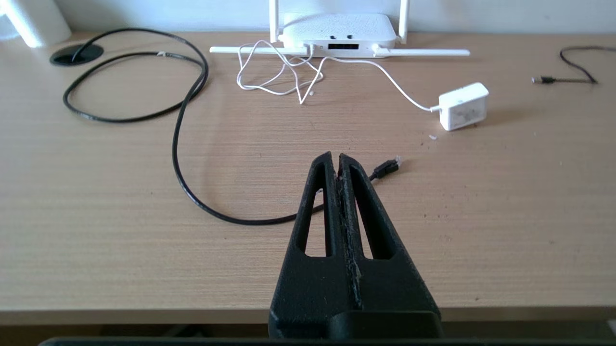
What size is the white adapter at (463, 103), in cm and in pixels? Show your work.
Actual size ≈ 5.4 cm
Edge pixels: (458, 88), (470, 125)
Size in the image = sqrt((470 - 458)^2 + (125 - 88)^2) = 39 px
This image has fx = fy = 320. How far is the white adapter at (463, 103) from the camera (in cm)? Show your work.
Distance = focal length * actual size / size in the image = 320 * 5.4 / 39 = 44.3 cm
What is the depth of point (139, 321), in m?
0.283
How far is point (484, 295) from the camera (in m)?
0.288
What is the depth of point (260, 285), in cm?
29.3
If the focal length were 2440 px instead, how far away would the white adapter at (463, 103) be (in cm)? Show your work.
Distance = focal length * actual size / size in the image = 2440 * 5.4 / 39 = 337.8 cm
